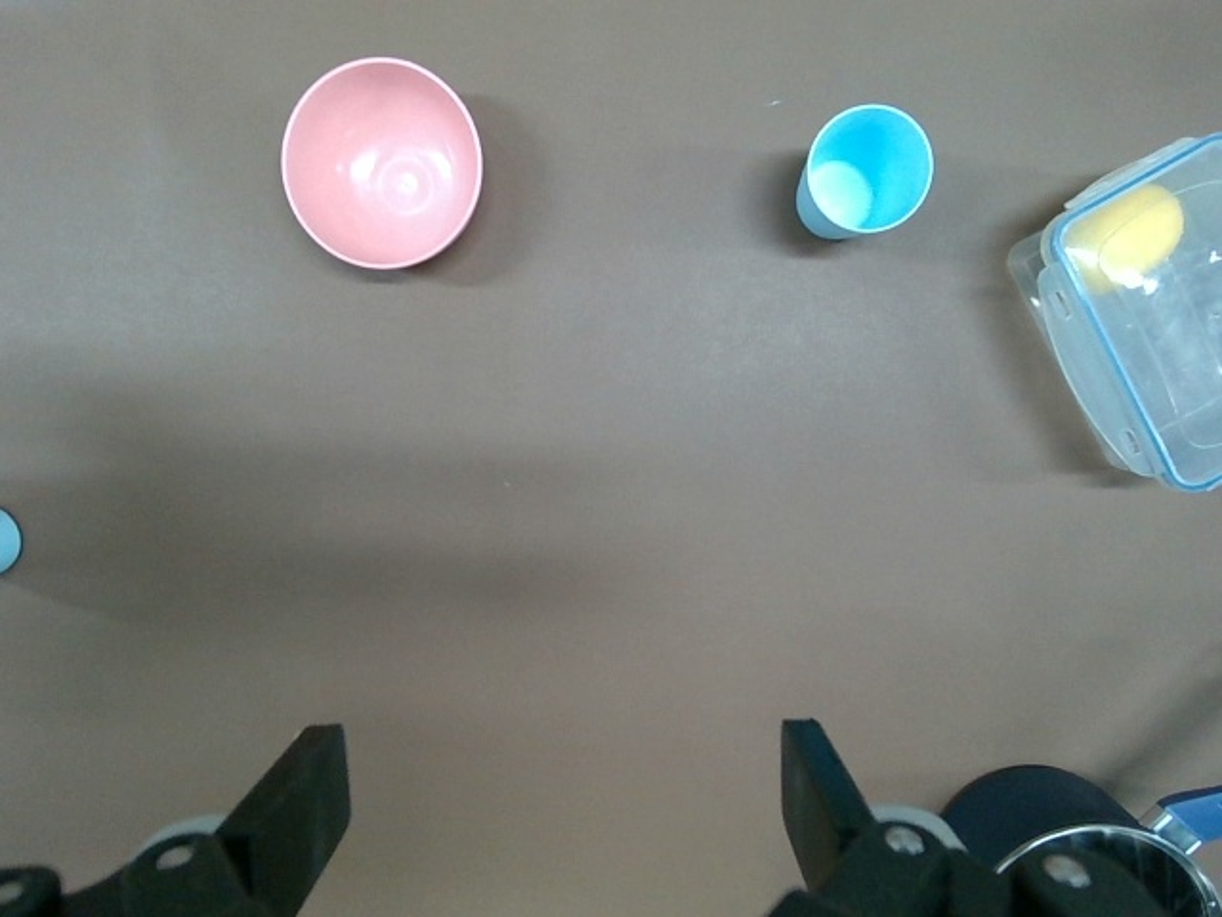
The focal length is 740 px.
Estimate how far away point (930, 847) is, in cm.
10.2
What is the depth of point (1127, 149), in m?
0.519
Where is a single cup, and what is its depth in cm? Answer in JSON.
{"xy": [869, 170], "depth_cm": 51.4}
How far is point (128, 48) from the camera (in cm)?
53.6
